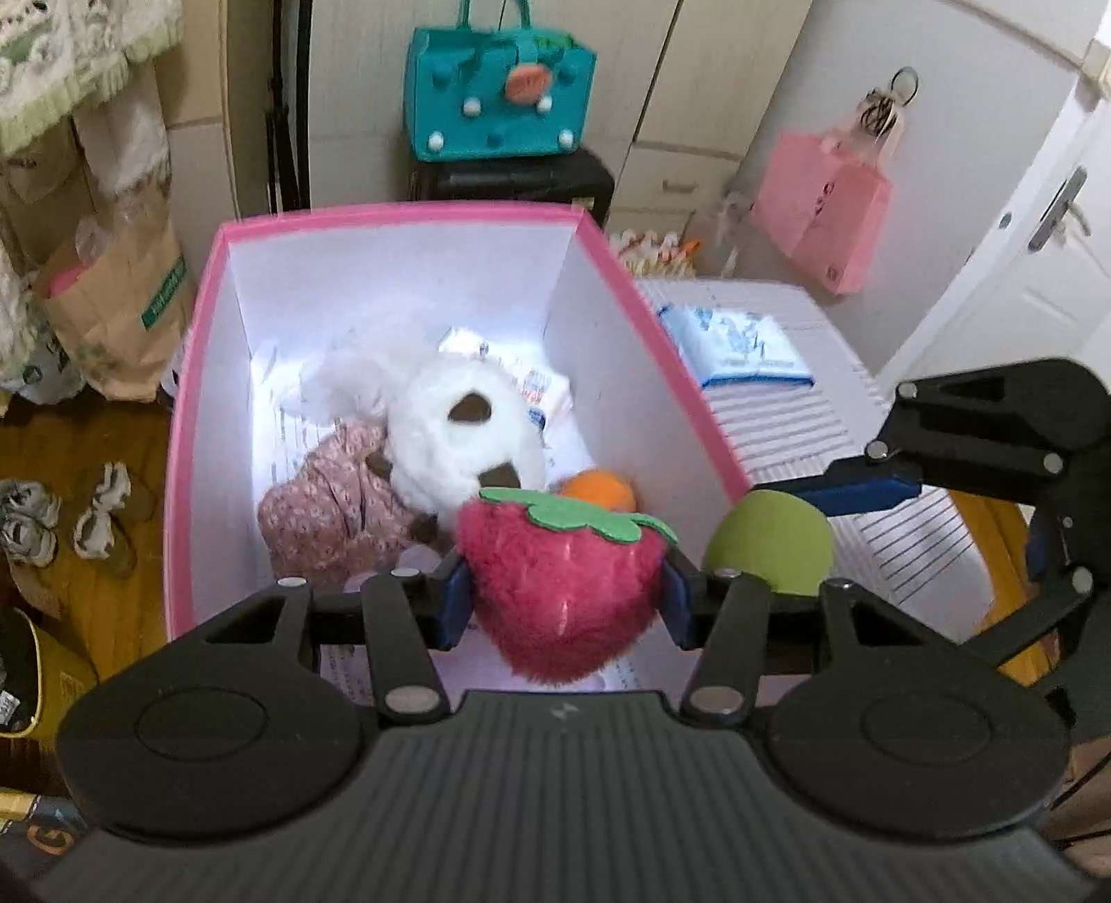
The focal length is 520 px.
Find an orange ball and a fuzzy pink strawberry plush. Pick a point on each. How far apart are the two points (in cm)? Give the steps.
Orange ball: at (599, 487), depth ≈ 26.1 cm
Fuzzy pink strawberry plush: at (569, 575), depth ≈ 12.2 cm
Gap across the image ≈ 1.9 cm
Depth gap = 26.1 - 12.2 = 13.9 cm
Straight-line distance = √(gap across the image² + depth gap²) = √(1.9² + 13.9²) = 14.0 cm
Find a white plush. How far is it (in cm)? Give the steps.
Location: (437, 459)
Edges: (392, 464), (526, 406)
Apparent size = √((526 - 392)² + (464 - 406)²) = 146 px
True size ≈ 6.6 cm
Distance = focal length · true size / apparent size = 520 · 6.6 / 146 = 23.5 cm
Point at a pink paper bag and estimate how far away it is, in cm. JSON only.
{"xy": [823, 202], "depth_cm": 89.7}
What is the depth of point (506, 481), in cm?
22.1
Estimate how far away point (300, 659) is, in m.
0.069
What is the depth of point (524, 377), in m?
0.311
